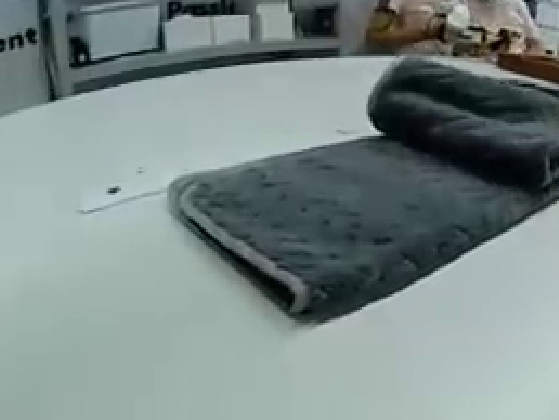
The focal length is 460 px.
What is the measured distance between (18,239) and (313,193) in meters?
0.20

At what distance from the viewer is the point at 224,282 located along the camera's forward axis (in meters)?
0.22

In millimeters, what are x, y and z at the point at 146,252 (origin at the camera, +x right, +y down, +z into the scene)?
(-75, 22, 250)

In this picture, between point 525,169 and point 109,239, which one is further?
point 525,169

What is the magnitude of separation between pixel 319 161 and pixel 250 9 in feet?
8.09

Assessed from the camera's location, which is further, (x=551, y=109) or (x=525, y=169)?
(x=551, y=109)

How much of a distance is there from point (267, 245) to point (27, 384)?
12.9cm

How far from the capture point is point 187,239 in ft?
0.86

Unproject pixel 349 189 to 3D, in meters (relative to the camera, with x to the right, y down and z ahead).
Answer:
(0.045, -0.014, 0.291)

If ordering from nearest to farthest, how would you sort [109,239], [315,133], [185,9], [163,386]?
[163,386], [109,239], [315,133], [185,9]

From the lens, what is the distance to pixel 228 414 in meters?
0.15

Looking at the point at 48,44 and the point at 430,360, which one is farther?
the point at 48,44

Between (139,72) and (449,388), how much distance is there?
8.337ft

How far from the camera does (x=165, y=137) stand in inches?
18.21

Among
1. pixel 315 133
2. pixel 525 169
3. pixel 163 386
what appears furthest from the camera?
pixel 315 133

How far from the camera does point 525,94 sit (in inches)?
14.35

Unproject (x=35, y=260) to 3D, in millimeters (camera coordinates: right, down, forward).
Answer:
(-147, 25, 247)

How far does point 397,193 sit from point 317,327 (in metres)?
0.13

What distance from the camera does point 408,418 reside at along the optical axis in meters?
0.14

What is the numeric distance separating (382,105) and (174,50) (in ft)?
6.37

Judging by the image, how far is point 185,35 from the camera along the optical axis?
2.13 metres

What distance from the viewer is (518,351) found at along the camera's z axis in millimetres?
166

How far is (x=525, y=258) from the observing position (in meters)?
0.24
